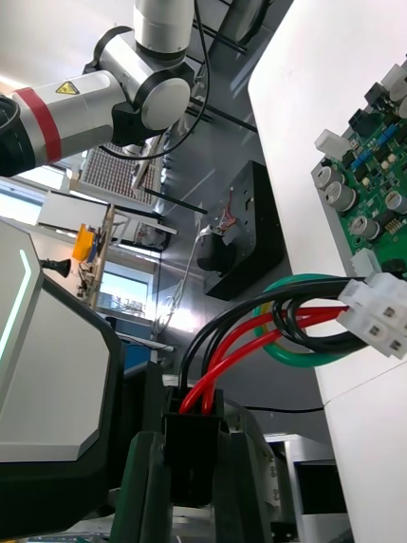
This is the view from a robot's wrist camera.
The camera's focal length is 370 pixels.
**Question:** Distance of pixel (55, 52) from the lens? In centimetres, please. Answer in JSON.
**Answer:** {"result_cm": 434.3}

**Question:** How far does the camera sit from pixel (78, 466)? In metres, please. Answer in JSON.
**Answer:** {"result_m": 0.294}

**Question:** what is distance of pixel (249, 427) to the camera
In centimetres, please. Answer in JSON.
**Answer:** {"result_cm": 57.7}

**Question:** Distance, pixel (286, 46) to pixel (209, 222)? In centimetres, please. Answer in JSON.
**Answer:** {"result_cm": 183.7}

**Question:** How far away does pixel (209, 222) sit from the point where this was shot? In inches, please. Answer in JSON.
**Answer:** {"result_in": 105.8}

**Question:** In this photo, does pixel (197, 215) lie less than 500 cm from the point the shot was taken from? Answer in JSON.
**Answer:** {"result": true}

